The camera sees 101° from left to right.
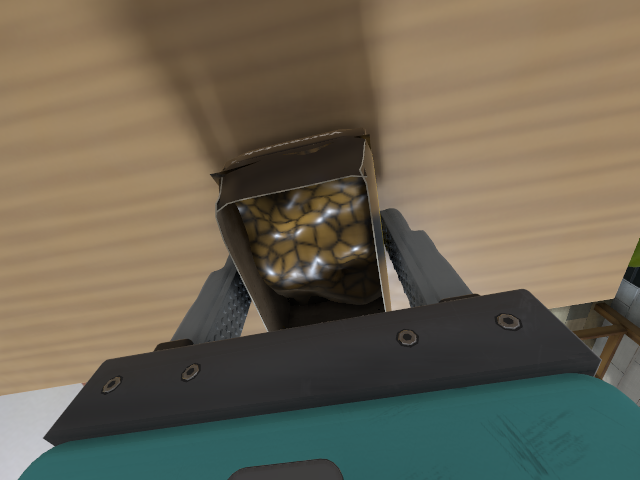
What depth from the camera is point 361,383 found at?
5.0 cm

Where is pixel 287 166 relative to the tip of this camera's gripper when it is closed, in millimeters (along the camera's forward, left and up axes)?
(-50, 11, 28)

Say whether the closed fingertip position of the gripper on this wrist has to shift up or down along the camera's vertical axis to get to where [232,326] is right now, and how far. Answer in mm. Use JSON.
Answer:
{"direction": "down", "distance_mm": 36}

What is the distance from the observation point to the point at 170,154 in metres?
0.154

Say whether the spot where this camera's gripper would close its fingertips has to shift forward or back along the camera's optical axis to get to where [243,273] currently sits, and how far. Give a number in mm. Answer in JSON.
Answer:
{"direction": "back", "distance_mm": 39}

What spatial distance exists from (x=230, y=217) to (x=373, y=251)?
78mm

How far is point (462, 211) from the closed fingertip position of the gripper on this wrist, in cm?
9.9

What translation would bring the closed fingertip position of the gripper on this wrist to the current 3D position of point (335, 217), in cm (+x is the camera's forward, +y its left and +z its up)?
(-1.5, -0.9, 1.1)

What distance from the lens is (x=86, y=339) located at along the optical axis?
0.758 feet

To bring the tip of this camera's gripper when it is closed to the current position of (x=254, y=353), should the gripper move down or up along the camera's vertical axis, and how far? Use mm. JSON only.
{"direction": "down", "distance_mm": 27}

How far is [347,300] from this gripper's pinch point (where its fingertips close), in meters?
0.050

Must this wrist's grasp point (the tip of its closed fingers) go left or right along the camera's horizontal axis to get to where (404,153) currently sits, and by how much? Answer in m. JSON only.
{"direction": "right", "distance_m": 0.051}

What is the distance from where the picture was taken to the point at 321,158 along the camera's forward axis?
0.101 meters

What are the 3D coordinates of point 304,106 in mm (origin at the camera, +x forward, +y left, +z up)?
(142, 8, 72)

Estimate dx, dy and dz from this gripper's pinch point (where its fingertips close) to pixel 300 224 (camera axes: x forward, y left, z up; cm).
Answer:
(-1.2, 0.9, 0.8)

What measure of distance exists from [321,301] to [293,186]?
113 millimetres

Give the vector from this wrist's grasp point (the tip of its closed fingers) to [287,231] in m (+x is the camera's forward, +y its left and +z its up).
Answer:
(-0.013, 0.016, 0.004)

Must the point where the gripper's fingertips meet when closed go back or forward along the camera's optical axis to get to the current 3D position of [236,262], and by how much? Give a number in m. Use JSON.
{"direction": "back", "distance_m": 0.045}

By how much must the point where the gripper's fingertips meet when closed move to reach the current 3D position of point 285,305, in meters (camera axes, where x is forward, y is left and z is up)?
(0.027, 0.022, -0.045)

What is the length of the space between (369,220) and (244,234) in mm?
65
